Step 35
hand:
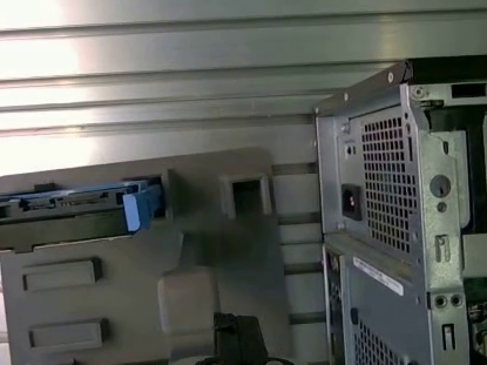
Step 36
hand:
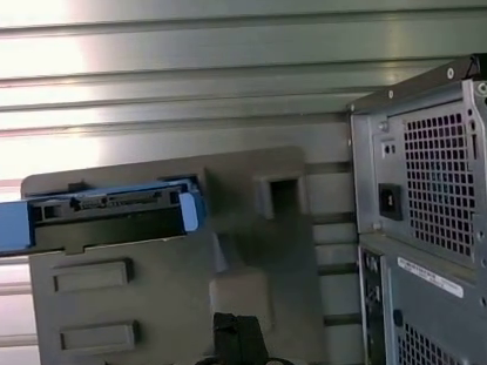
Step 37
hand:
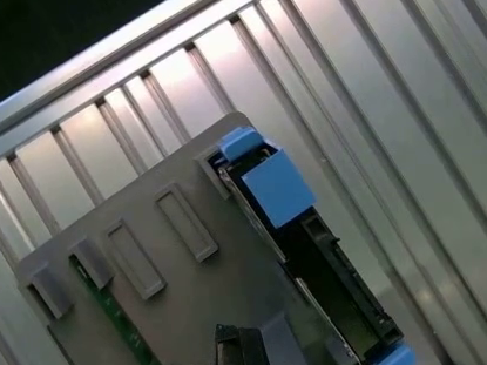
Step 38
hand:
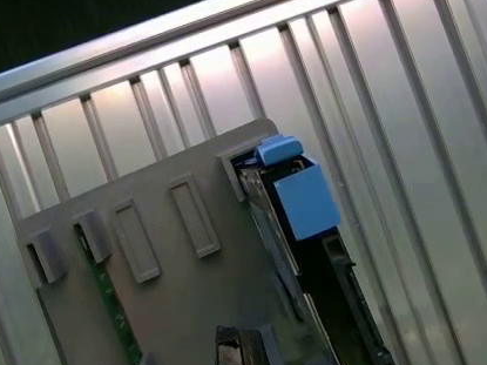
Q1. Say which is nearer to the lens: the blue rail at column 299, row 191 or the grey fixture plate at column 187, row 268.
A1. the blue rail

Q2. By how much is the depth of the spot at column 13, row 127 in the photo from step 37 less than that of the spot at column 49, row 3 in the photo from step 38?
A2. 767 mm

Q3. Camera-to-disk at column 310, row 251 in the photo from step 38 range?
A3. roughly 199 mm

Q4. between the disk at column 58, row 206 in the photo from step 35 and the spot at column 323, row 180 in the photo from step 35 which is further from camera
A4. the spot at column 323, row 180 in the photo from step 35

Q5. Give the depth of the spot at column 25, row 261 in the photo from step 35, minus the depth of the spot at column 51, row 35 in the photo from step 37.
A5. -754 mm

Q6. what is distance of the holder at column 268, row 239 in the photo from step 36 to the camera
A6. roughly 363 mm

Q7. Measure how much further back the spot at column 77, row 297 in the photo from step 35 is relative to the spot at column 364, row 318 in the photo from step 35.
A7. roughly 64 mm

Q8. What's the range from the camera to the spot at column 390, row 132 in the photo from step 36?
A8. roughly 329 mm

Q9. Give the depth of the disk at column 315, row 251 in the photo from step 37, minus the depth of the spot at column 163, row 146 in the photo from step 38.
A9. -143 mm

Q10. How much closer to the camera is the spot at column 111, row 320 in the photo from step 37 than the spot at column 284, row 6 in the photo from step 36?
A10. 52 mm

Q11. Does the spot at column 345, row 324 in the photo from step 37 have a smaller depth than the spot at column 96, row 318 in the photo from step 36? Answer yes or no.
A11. yes

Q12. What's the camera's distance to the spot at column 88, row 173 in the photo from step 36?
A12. roughly 349 mm

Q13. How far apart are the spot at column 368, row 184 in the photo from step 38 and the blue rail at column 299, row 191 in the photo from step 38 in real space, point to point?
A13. roughly 178 mm

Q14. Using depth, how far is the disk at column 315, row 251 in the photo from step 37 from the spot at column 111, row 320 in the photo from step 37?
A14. roughly 175 mm

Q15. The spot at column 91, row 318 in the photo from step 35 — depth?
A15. roughly 357 mm

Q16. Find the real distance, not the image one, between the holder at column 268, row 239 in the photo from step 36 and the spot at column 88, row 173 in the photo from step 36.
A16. roughly 147 mm

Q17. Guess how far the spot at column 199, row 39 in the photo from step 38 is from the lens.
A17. roughly 342 mm

